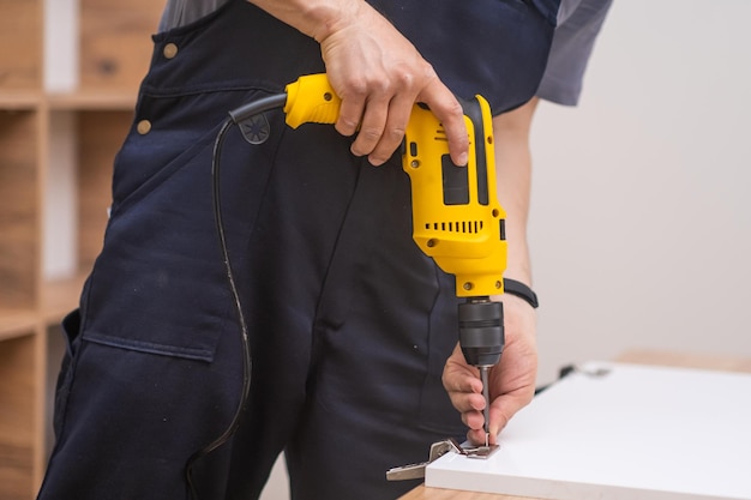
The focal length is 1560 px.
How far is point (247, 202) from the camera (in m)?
1.635
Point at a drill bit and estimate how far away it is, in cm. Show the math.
Location: (486, 403)
Edge pixels: (484, 367), (487, 445)
Size in pixels = sqrt((487 - 484)^2 + (445 - 367)^2) = 78 px
Actual size ≈ 7.8 cm
Distance = focal length * actual size / size in pixels = 1560 * 7.8 / 78 = 156.0 cm
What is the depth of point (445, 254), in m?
1.532
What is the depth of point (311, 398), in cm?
172.9
